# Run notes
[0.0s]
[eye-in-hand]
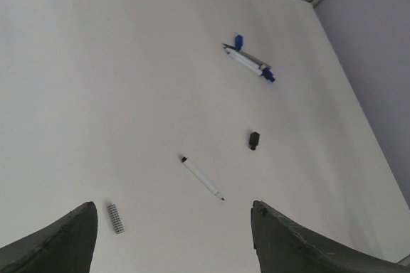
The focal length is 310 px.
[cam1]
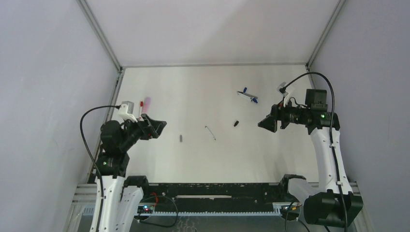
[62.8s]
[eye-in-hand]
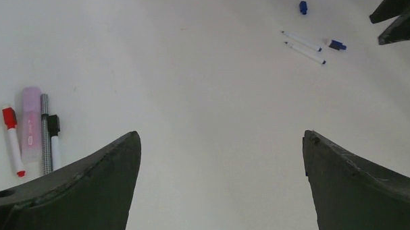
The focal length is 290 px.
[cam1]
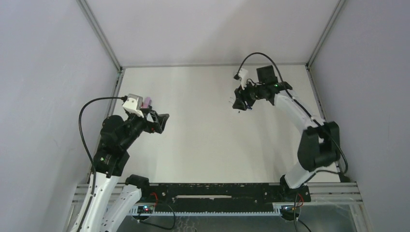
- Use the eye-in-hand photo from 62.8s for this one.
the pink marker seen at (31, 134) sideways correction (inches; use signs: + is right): -10.5
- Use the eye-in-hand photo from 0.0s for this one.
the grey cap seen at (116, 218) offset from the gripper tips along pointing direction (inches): 4.2
